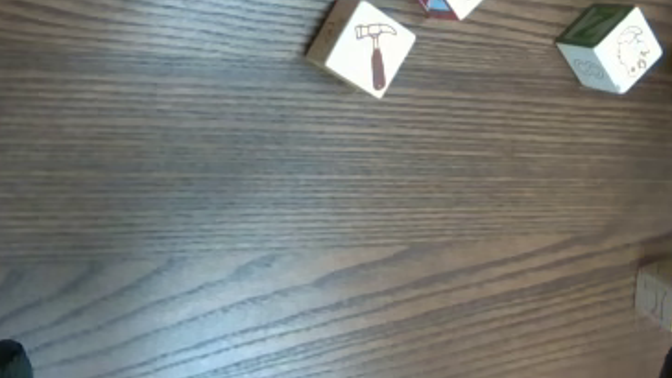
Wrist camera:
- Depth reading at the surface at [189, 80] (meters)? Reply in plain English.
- I'd estimate 0.250 m.
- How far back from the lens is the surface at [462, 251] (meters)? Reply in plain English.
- The surface at [462, 251] sits about 0.322 m away.
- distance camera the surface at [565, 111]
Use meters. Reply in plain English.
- I'd say 0.316 m.
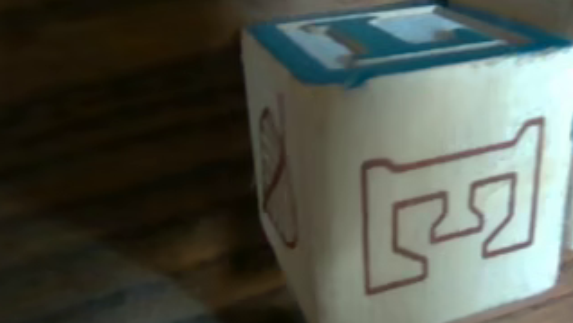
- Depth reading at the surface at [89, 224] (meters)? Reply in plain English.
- I'd estimate 0.081 m.
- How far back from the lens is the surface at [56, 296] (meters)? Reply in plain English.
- The surface at [56, 296] sits about 0.083 m away.
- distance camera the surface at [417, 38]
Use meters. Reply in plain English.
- I'd say 0.062 m.
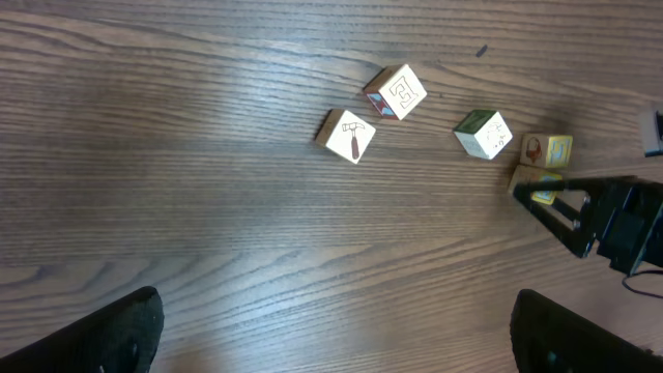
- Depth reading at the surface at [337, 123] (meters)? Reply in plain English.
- I'd estimate 0.242 m.
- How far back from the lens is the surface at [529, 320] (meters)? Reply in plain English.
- The surface at [529, 320] sits about 0.085 m away.
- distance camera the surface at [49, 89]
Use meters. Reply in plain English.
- I'd say 0.208 m.
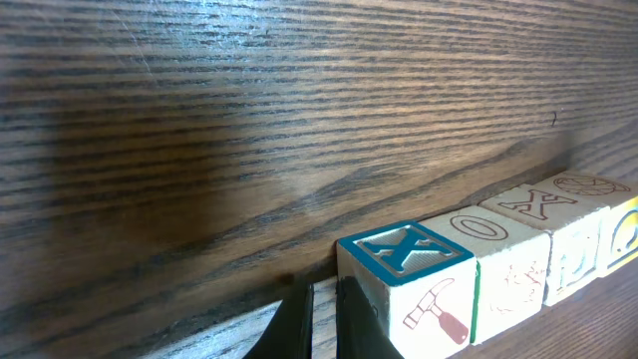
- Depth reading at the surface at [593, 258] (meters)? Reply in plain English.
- I'd estimate 0.114 m.
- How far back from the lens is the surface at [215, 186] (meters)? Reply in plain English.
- The surface at [215, 186] sits about 0.084 m away.
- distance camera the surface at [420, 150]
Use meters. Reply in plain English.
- I'd say 0.109 m.
